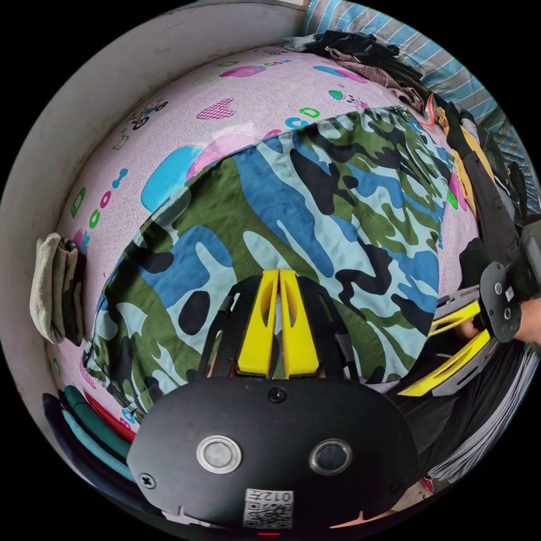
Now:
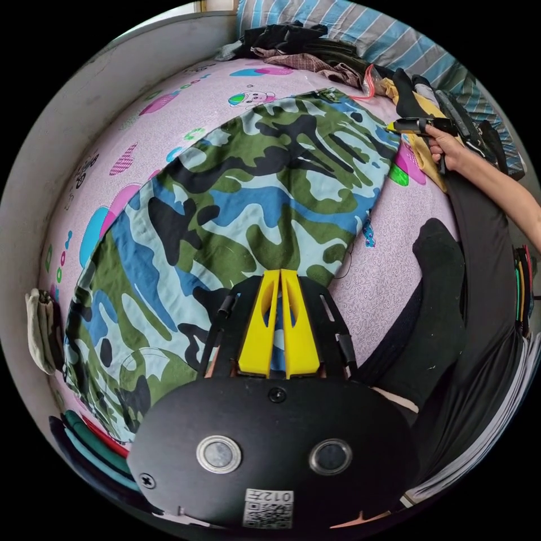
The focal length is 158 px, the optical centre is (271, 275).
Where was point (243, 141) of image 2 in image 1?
[362, 134]
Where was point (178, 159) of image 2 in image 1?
[316, 125]
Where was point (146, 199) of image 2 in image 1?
[288, 147]
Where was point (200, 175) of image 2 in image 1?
[336, 147]
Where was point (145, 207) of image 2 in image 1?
[287, 153]
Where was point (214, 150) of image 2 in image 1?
[346, 132]
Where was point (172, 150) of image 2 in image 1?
[289, 117]
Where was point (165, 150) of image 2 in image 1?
[281, 115]
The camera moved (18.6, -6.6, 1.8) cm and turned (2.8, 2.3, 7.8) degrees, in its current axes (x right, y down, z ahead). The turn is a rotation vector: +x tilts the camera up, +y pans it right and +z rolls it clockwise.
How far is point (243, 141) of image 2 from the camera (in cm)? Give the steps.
Same point in image 1: (362, 134)
Lens distortion: too large to triangulate
Depth ~ 21.5 cm
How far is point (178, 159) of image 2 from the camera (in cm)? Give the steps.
Same point in image 1: (316, 125)
Lens distortion: too large to triangulate
Depth ~ 19.1 cm
